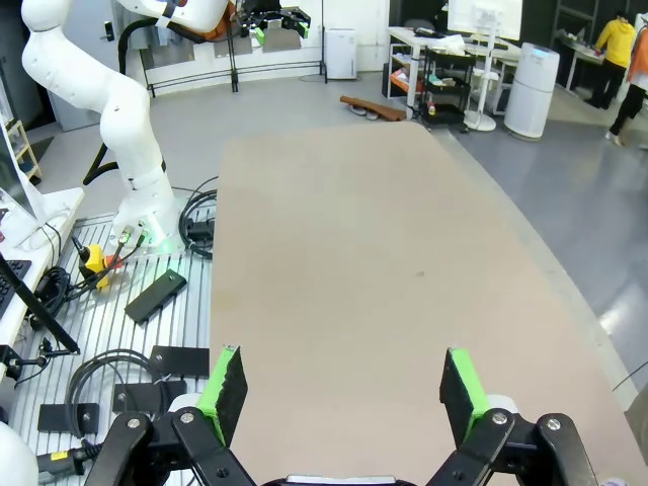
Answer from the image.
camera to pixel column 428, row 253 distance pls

65.0 centimeters

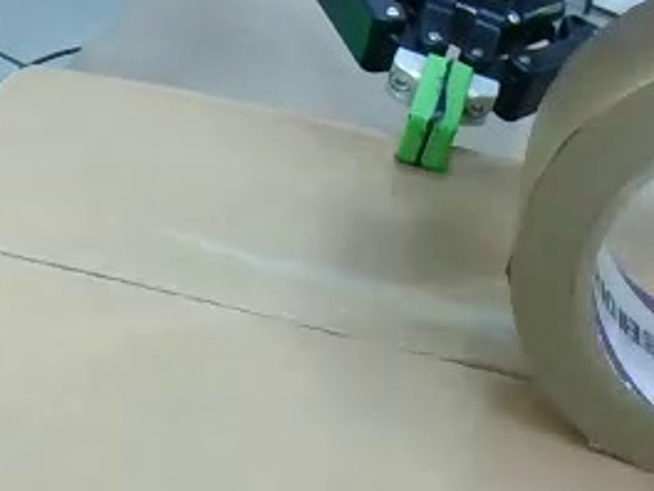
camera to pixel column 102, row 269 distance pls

24.1 centimeters

